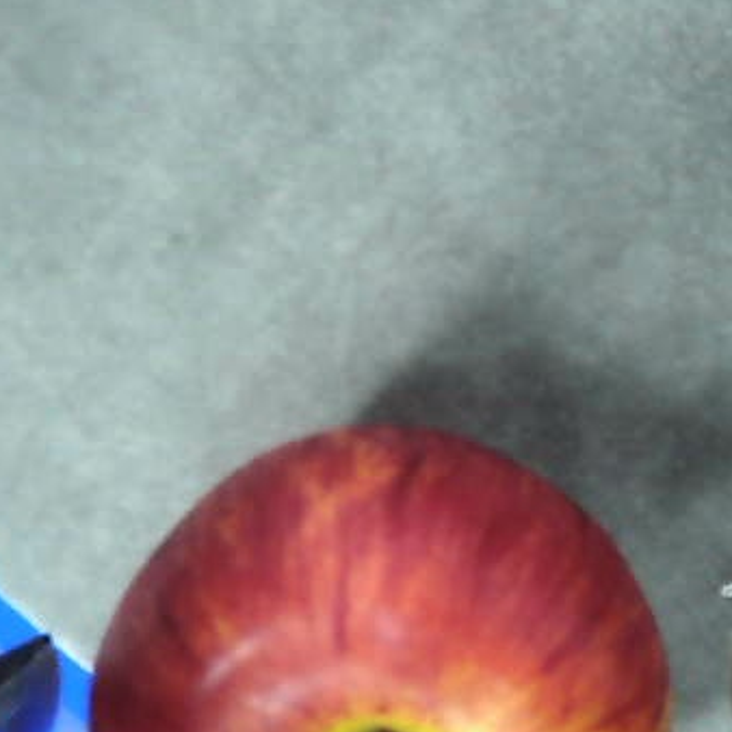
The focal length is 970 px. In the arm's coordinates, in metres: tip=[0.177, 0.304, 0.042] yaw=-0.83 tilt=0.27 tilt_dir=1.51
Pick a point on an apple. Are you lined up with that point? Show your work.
Apple: at (384, 687)
Going straight down, the gripper lands at: (408, 661)
Error right in the picture ~ 0.003 m
Error up in the picture ~ 0.009 m, after correcting for the viewing angle (in raw pixels, the point is below the landing spot)
Picture right, in the arm's axes = (cos(yaw), sin(yaw)) = (cos(-0.83), sin(-0.83)) = (0.675, -0.738)
Picture up, in the arm's axes = (-sin(yaw), cos(yaw)) = (0.738, 0.675)
Move = error right * picture right + error up * picture up = 0.003 * (0.675, -0.738) + 0.009 * (0.738, 0.675) = (0.009, 0.004) m
New position = tip + move = (0.177, 0.304) + (0.009, 0.004) = (0.186, 0.308) m
Distance to move = sqrt(0.009**2 + 0.004**2) = 0.010 m
Lined up (within 0.02 m)? 0.010 < 0.02, so yes
